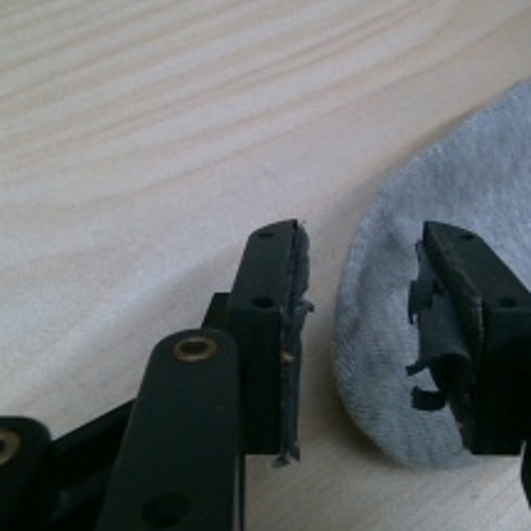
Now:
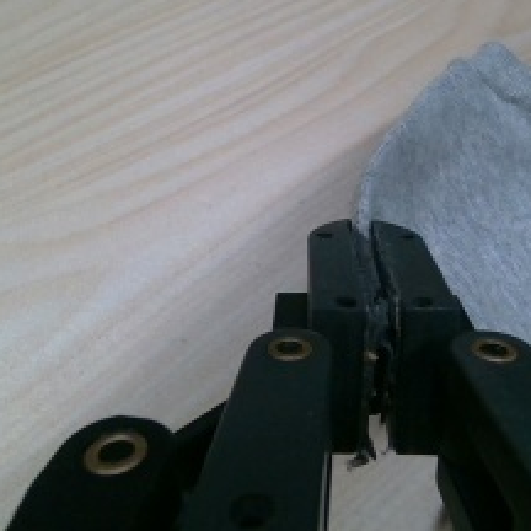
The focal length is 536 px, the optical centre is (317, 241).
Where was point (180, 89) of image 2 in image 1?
[241, 27]
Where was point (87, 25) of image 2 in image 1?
out of view
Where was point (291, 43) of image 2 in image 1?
out of view
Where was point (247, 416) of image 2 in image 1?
on the gripper
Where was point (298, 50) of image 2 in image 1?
out of view
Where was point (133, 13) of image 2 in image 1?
out of view
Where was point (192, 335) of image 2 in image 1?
hidden
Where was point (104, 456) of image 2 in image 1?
on the gripper
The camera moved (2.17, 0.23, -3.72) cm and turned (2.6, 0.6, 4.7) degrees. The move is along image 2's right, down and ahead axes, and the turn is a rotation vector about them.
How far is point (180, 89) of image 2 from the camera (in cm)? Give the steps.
Match in image 1: (241, 27)
Lens distortion: small
Corrected for the turn = (241, 27) rotated by (-2.6, -0.6, -4.7) degrees = (221, 61)
Parallax in x = 221 - 180 = 41 px
Pixels from centre = 221 - 317 = -96 px
Depth = (focal length · move right - pixels from centre · move ahead) / parallax = (536 · 2.17 - (-96) · (-3.72)) / 41 = (1163.12 - 357.12) / 41 = 806 / 41 = 19.7 cm
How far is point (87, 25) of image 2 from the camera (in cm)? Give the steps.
Match in image 1: out of view, so can't triangulate
Depth by eye ≈ 20.9 cm
